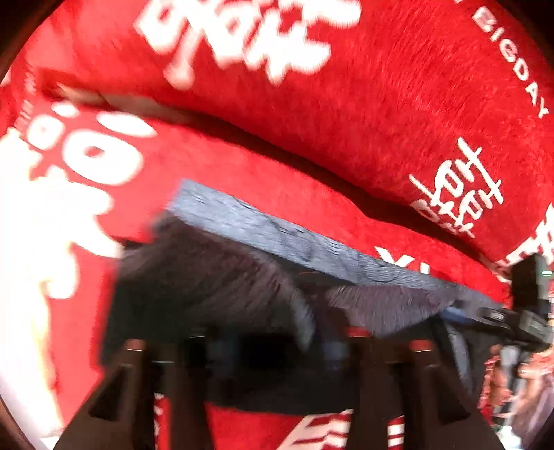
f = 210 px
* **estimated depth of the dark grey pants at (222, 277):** 6 inches
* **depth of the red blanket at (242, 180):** 8 inches
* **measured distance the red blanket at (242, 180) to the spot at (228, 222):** 3 inches
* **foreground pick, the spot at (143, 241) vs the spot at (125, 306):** the spot at (125, 306)
